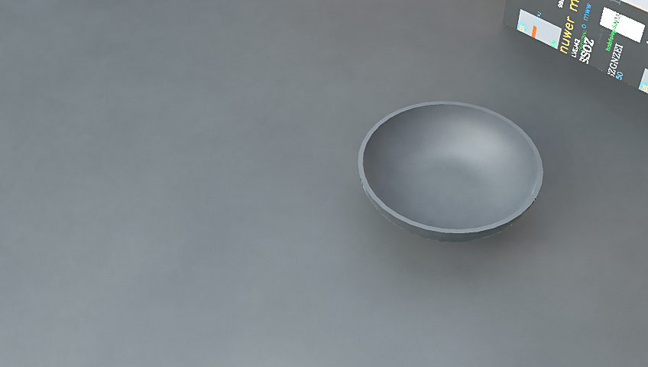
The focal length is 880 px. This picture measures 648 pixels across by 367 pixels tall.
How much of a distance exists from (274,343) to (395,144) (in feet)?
0.538

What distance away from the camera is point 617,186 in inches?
22.70

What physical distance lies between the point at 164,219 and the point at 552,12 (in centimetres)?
32.5

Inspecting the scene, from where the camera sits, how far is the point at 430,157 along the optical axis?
0.591 m

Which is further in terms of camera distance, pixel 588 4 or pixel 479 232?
pixel 588 4

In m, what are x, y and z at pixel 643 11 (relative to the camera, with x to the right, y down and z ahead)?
(0.218, -0.117, 0.601)

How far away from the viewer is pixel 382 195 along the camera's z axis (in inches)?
22.06

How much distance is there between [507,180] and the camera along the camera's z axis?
1.868ft

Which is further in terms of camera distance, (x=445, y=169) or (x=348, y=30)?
(x=348, y=30)

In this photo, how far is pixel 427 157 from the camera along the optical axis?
0.591 m

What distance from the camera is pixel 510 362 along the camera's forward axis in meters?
0.488

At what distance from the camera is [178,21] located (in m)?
0.708

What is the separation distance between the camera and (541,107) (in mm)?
630

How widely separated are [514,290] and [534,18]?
0.247m

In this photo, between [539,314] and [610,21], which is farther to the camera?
[610,21]

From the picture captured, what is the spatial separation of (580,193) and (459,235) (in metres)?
0.110

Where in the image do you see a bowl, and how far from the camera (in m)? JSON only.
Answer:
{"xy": [449, 170], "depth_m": 0.583}

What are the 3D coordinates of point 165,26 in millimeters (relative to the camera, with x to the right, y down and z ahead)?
(-127, -126, 703)
